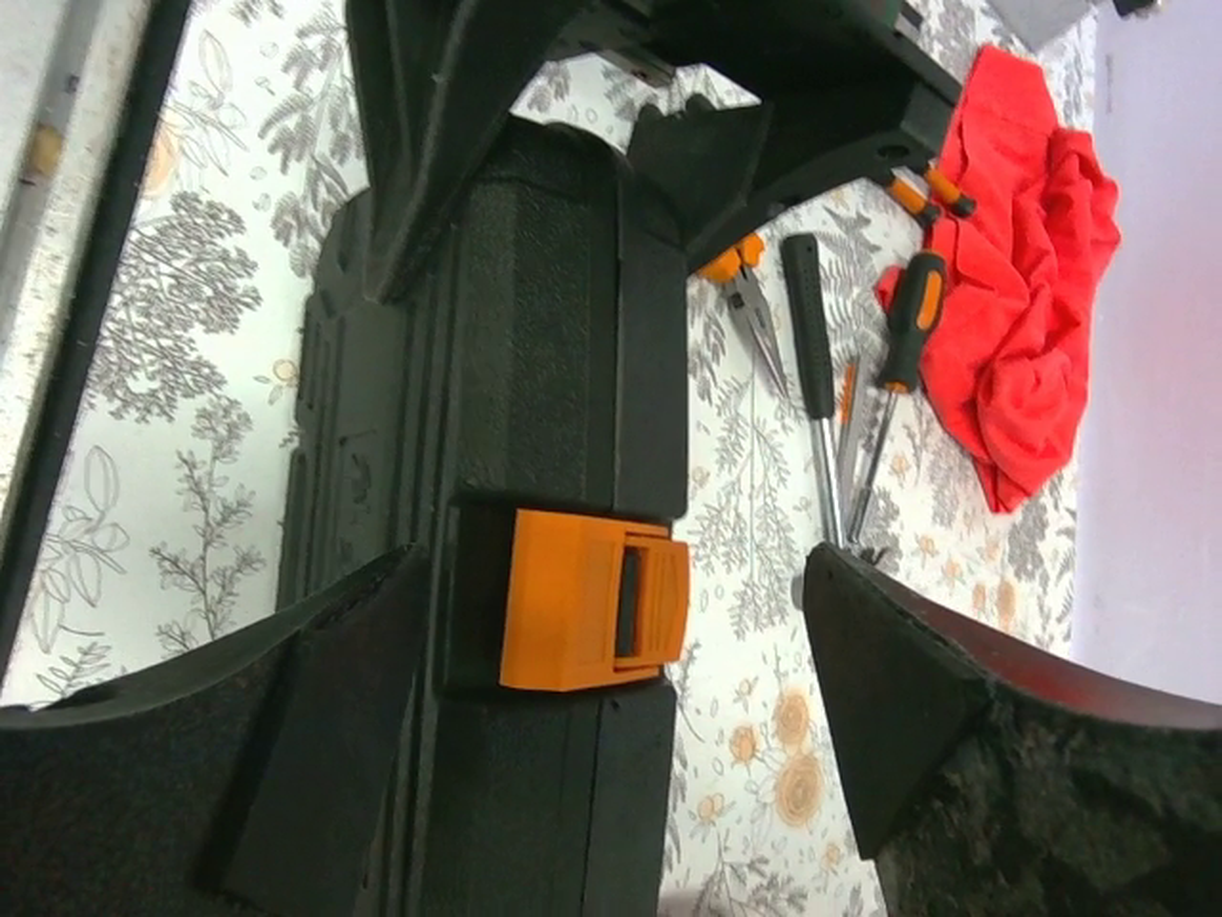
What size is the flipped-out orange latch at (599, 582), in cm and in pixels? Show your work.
Physical size: about 3.6 cm
Endpoints: (589, 686), (606, 521)
Size in pixels = sqrt((606 - 589)^2 + (686 - 521)^2) = 166 px
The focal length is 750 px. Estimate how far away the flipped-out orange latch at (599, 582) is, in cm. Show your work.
Depth = focal length * physical size / size in pixels = 750 * 3.6 / 166 = 16.3 cm
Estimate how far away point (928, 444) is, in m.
0.513
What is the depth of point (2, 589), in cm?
22.5
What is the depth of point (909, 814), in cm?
9.3
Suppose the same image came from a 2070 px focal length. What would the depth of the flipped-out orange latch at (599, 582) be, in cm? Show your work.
Depth = focal length * physical size / size in pixels = 2070 * 3.6 / 166 = 44.9 cm
